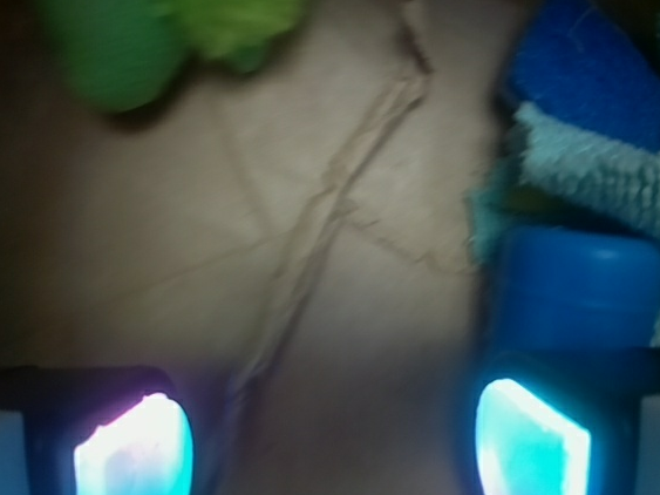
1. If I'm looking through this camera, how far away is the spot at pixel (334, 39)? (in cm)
That's 10.0 centimeters.
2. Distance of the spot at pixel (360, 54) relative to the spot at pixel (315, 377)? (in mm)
About 85 millimeters, straight-line.
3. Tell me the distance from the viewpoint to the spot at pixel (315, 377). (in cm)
Its depth is about 10.1 centimeters.
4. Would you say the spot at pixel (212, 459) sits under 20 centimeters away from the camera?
yes
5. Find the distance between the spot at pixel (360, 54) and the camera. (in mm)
It's about 100 millimeters away.
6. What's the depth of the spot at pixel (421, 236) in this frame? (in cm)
Maybe 10.3 centimeters.
